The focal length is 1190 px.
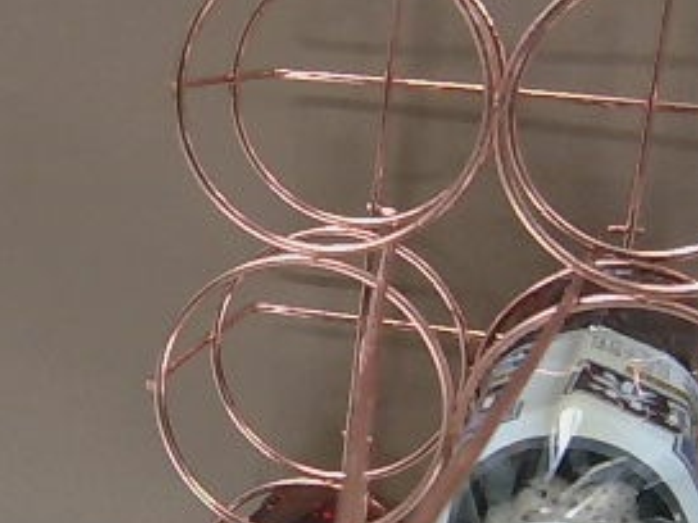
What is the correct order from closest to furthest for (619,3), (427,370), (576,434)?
(576,434) < (619,3) < (427,370)

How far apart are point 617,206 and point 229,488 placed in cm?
18.5

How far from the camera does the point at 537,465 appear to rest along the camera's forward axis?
289 millimetres

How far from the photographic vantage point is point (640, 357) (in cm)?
33.3

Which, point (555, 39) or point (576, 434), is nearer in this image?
point (576, 434)

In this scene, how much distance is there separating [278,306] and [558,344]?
0.145 metres

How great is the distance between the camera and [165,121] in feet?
1.494

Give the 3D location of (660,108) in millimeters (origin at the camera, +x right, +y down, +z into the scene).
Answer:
(107, -52, 432)

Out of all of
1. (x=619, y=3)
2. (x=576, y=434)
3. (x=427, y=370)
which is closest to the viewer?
(x=576, y=434)

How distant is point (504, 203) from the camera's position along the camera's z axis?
445 mm

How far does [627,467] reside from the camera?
283 millimetres

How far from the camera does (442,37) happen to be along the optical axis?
1.432 feet

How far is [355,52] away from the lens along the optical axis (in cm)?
44.2

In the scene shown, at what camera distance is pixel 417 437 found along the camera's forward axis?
465 mm

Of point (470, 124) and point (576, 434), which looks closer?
point (576, 434)

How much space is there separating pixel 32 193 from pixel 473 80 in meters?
0.176

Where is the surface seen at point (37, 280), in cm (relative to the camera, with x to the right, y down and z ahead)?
(-12.6, 0.8, 47.3)

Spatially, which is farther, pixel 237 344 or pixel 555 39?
pixel 237 344

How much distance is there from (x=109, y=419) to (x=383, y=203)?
5.63 inches

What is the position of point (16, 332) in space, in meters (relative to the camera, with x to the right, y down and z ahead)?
(-0.136, 0.029, 0.478)

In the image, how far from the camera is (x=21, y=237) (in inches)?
18.50

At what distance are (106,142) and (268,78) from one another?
68mm

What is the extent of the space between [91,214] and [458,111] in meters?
0.146
